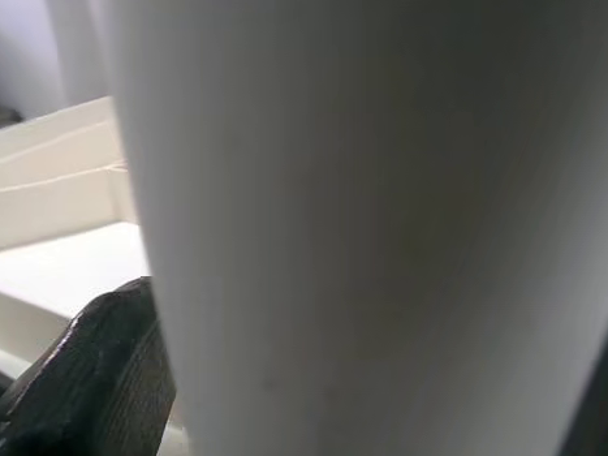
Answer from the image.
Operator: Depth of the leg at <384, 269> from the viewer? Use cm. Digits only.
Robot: 5.3
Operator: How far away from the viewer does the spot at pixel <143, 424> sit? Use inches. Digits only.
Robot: 2.7
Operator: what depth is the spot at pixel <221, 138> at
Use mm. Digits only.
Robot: 52
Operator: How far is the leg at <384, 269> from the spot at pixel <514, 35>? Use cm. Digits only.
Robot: 2.4
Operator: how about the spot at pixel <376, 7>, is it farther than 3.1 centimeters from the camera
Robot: yep
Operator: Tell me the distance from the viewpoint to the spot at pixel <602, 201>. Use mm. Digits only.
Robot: 56
